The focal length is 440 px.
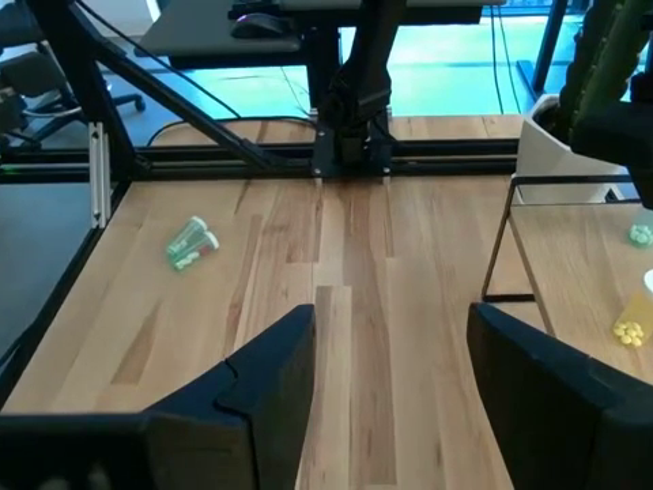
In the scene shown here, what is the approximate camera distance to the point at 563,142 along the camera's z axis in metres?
0.529

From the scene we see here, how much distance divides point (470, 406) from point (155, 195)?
0.546 meters

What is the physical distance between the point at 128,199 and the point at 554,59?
2.780m

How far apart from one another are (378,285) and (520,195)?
0.203 metres

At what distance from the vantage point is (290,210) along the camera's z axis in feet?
2.156

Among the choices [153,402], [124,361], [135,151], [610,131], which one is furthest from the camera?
[135,151]

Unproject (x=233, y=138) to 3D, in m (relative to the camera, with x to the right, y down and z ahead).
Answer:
(-0.140, -0.162, 0.677)

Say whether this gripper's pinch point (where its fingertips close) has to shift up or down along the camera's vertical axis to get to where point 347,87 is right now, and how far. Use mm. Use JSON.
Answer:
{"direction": "up", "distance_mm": 231}

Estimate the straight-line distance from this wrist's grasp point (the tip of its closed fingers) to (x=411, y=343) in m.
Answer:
0.398

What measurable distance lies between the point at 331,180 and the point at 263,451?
2.130 feet

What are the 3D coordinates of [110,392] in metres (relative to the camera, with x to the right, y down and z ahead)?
(-0.225, 0.155, 0.476)

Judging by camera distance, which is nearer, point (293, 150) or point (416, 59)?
point (293, 150)

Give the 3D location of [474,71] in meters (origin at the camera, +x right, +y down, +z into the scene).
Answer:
(0.888, -1.041, 2.573)

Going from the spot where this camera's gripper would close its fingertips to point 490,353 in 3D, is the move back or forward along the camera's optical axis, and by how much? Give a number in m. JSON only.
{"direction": "back", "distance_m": 0.018}

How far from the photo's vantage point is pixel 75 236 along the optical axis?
65.2 cm

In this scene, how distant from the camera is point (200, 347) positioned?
50.5 cm

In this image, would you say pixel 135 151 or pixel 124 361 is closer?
pixel 124 361

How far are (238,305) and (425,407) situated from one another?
0.248m

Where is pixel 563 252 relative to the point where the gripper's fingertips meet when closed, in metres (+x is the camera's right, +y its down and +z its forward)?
(0.190, -0.012, 0.263)

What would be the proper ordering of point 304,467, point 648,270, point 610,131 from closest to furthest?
1. point 610,131
2. point 648,270
3. point 304,467

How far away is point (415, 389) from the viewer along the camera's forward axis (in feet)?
1.474

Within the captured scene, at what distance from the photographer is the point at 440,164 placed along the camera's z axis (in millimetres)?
692

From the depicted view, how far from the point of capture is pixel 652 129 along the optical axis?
10.96 inches

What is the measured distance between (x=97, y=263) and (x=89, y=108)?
22.2 centimetres

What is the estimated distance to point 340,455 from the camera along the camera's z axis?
411 millimetres

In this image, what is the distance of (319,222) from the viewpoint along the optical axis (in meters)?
0.634
